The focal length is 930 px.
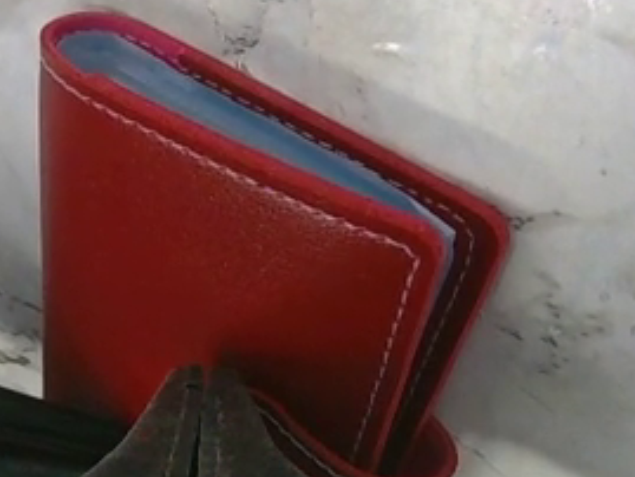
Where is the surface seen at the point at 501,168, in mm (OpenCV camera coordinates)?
(24, -9, 127)

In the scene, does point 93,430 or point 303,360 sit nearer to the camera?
point 303,360

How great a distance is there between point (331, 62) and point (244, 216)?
0.084 ft

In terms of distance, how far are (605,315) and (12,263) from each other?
131 mm

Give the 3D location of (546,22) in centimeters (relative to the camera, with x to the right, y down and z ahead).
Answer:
(2.7, -2.6, 11.4)

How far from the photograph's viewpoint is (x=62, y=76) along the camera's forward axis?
136mm

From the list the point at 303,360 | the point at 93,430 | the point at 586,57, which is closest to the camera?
the point at 586,57

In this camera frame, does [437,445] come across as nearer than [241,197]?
No

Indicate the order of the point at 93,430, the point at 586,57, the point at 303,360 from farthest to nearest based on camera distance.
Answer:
the point at 93,430 > the point at 303,360 > the point at 586,57

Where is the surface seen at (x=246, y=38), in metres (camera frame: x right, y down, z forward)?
(-0.011, -0.030, 0.140)

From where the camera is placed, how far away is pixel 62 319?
0.169 m

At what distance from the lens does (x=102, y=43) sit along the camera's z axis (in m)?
0.145

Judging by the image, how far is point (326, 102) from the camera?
137 millimetres

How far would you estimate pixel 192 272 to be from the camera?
0.460ft

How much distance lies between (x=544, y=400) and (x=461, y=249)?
2.8cm

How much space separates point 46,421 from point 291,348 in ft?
0.187

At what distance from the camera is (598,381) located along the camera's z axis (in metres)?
0.133

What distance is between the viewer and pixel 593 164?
4.69 inches

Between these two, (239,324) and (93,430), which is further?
(93,430)

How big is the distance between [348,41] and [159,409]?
5.7 cm

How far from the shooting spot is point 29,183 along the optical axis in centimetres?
18.5

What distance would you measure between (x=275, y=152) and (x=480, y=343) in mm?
43

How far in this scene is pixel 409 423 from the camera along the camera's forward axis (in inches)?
5.72
